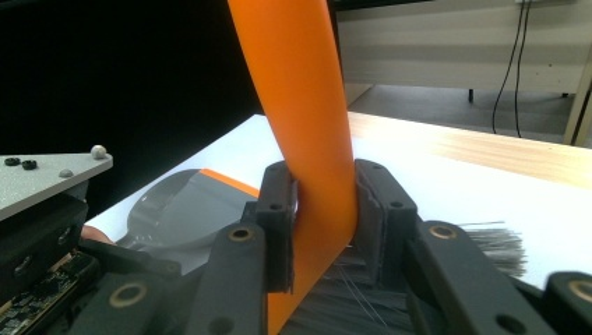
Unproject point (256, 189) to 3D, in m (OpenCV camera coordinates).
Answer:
(-0.053, 0.030, 0.412)

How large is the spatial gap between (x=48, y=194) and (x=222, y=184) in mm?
313

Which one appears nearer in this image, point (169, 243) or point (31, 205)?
point (31, 205)

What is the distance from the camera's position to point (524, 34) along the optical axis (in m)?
1.093

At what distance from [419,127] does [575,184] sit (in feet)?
0.668

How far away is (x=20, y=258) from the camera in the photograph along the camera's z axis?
0.390ft

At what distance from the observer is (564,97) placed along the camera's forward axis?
147.9 centimetres

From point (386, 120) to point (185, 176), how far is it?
0.342 meters

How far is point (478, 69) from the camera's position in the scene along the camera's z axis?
1.239 m

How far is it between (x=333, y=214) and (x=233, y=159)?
0.421 metres

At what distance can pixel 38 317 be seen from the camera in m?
0.119

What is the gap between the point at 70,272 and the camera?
13.9 centimetres

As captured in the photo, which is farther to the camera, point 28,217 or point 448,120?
point 448,120

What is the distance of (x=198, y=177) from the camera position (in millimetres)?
464

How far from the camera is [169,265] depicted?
6.50 inches

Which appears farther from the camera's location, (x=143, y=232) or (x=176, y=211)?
(x=176, y=211)

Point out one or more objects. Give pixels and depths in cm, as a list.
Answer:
- dustpan [178, 210]: 41.8 cm
- orange handle [300, 105]: 8.3 cm

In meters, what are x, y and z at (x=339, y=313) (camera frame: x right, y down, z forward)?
(0.036, 0.120, 0.248)
